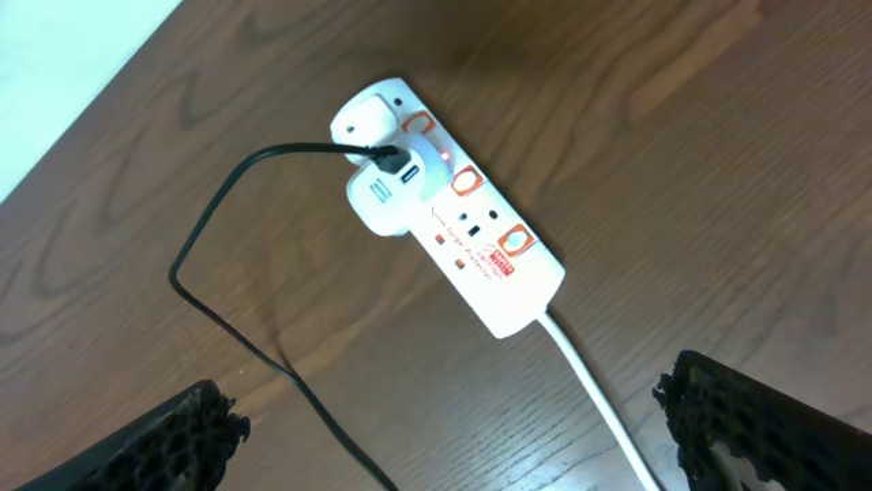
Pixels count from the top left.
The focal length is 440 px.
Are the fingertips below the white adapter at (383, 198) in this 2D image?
yes
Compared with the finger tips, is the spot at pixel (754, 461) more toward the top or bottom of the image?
bottom
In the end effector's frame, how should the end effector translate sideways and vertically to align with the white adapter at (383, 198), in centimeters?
left: 3.3 centimeters / down: 2.2 centimeters
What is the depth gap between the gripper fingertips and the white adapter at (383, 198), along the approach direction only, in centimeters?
20.3 centimeters
